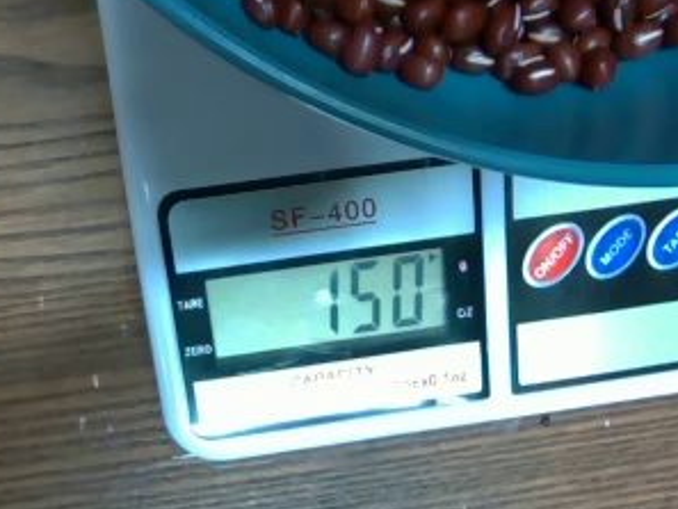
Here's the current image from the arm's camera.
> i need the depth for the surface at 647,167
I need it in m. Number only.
0.081
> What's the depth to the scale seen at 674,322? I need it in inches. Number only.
7.0
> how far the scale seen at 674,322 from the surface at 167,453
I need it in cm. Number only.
12.3
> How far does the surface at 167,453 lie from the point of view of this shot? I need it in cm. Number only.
17.6
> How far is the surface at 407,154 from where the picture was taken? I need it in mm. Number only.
159
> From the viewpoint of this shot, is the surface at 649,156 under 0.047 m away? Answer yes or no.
no
